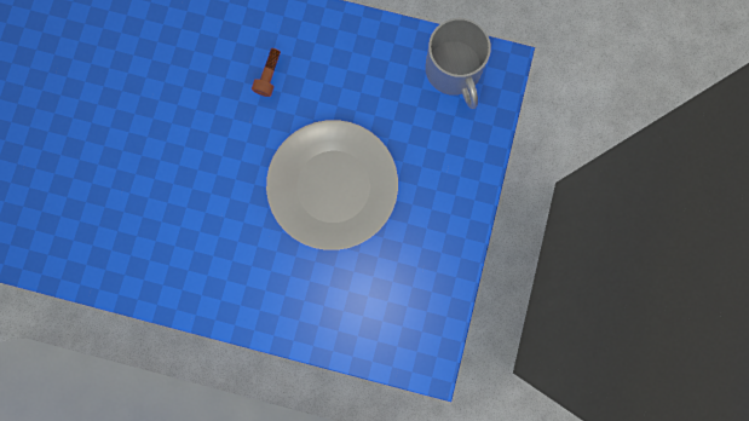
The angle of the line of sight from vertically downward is 7 deg.
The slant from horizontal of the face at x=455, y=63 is 0 deg.
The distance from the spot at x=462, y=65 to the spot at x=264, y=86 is 294 mm.
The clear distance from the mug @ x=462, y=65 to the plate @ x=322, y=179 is 117 mm.
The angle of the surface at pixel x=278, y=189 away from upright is 59 deg.
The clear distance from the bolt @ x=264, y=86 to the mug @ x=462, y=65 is 215 mm.
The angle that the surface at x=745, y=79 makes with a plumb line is 0 deg.
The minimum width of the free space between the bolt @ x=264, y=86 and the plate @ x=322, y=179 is 69 mm.
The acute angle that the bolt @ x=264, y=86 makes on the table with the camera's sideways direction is 73 deg.
